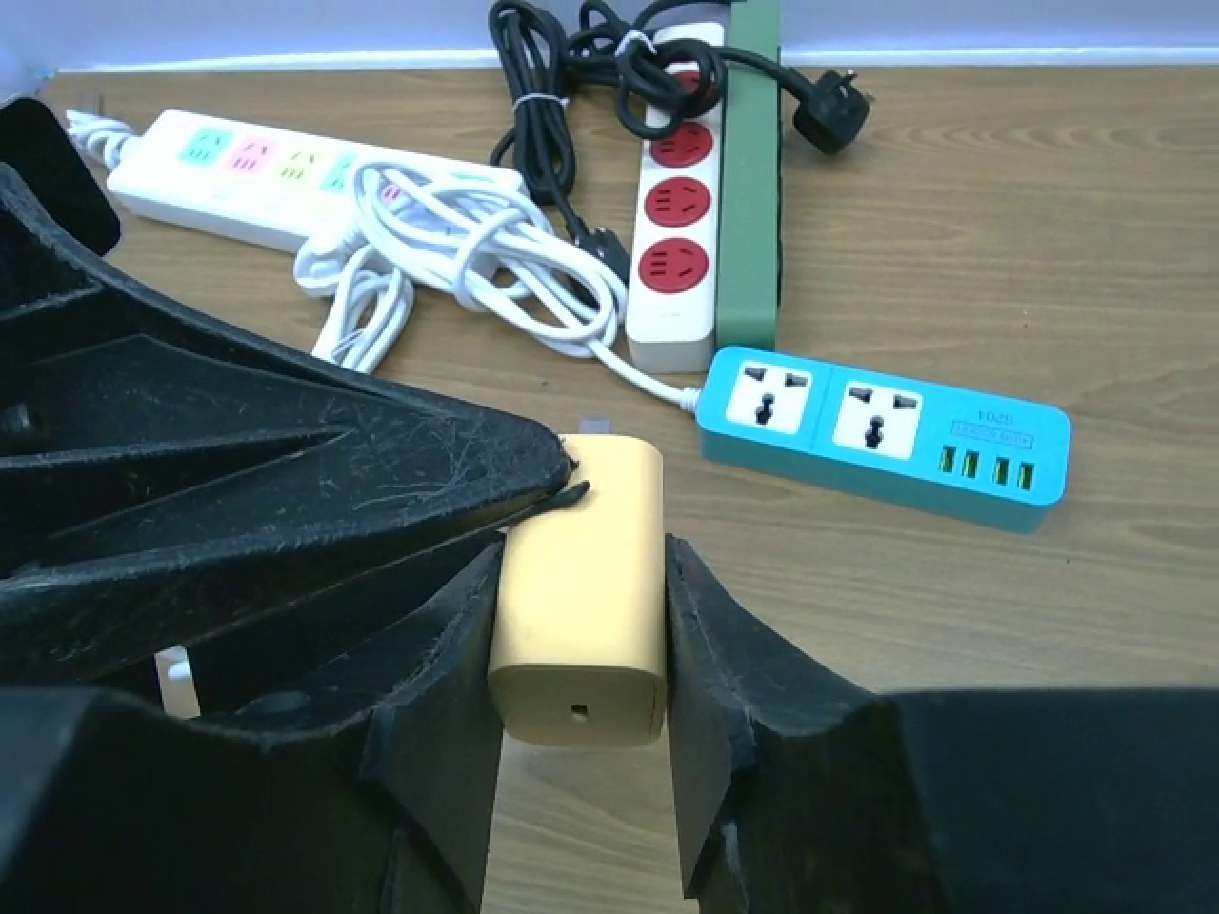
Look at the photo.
Q: Between the tan plug and the turquoise power strip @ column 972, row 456, which one has the shorter length in reality?
a. the turquoise power strip b. the tan plug
A: b.
Q: If the robot picked up the tan plug and set it down at the turquoise power strip, would the object move farther from the camera or closer to the camera?
a. farther b. closer
A: a.
Q: Which way across the photo must the tan plug be dragged so that it reaches the turquoise power strip? Choose right or left.
a. left b. right
A: b.
Q: The tan plug is the goal: which vertical direction on screen gets the turquoise power strip there?
a. down b. up
A: a.
